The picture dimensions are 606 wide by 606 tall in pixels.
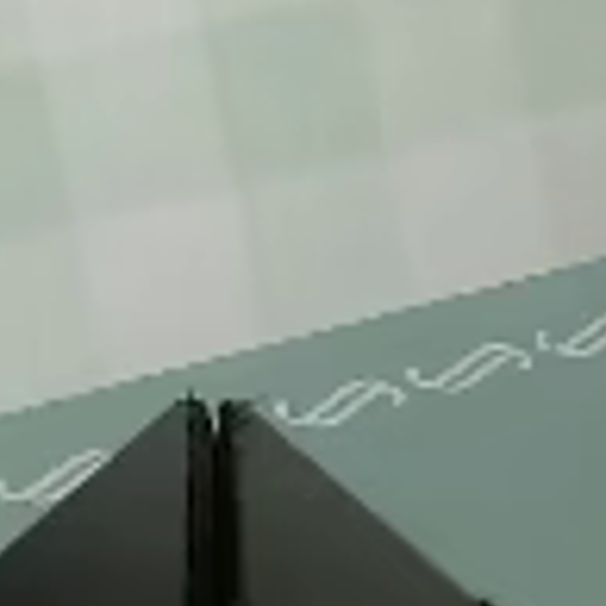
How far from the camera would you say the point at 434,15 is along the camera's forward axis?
36.7cm

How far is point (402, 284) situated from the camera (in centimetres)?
37.0

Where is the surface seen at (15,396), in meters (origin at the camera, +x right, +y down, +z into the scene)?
(-0.066, 0.022, 0.345)

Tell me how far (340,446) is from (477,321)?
46 mm

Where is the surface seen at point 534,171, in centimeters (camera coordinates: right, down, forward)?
(5.8, -3.3, 37.7)

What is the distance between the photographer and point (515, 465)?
0.381 meters

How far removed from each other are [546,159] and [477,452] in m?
0.075

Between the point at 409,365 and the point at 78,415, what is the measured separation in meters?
0.082

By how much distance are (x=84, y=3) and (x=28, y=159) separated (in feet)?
0.126

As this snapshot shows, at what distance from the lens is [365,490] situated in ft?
1.216

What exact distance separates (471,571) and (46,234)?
0.444 feet

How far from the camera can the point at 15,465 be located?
346 millimetres

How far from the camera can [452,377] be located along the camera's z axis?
37.5cm

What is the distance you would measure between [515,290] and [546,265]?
0.010 m

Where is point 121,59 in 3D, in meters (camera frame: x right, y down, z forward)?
(-0.042, -0.057, 0.346)

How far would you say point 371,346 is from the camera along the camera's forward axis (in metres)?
0.369

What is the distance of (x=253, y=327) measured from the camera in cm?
36.0

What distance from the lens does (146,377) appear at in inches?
13.92
